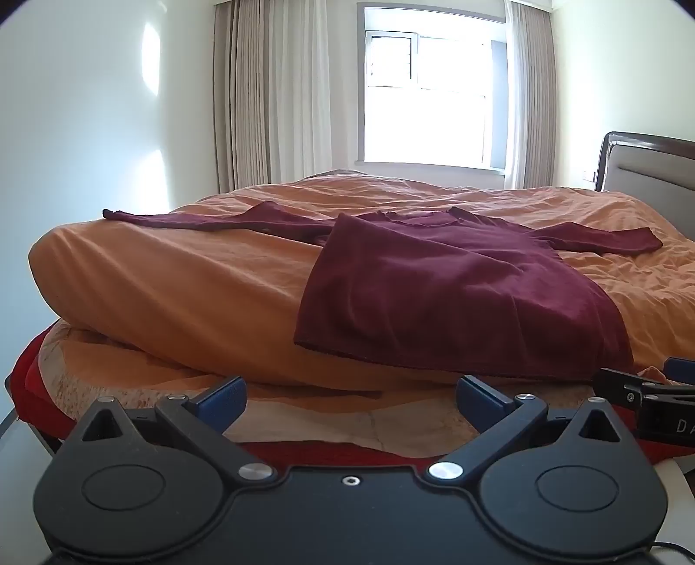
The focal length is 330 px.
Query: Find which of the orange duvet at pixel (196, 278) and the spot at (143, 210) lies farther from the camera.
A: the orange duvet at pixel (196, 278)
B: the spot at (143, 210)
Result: B
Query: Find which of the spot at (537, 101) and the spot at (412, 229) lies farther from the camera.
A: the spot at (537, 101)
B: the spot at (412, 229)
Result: A
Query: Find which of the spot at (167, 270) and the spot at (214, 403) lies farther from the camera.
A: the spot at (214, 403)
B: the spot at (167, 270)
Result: B
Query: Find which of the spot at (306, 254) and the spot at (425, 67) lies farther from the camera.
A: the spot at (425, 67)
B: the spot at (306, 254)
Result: A
